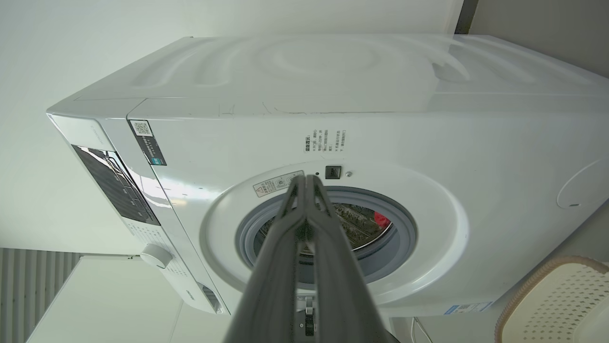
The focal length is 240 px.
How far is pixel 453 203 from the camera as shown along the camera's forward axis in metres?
0.357

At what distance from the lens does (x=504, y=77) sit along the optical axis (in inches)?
14.28

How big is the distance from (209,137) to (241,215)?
0.166 meters

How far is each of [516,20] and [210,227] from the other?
82.9 centimetres

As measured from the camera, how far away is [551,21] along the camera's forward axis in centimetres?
44.8

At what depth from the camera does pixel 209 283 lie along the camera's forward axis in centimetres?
53.2

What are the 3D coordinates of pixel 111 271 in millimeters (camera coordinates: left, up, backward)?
(1139, -594, -1328)

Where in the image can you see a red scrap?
(382,219)

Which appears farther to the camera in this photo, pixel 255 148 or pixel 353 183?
pixel 353 183

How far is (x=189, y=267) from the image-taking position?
49.0cm

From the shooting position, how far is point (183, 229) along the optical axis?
0.396 metres

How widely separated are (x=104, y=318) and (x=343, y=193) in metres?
1.496

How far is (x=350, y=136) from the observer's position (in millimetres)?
275

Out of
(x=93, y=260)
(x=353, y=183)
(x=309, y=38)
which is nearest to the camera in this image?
(x=353, y=183)

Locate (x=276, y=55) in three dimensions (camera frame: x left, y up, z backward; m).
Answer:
(0.060, 0.243, -0.483)

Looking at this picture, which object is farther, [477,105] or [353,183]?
[353,183]

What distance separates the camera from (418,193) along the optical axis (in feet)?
1.199

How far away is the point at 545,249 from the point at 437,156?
0.396m
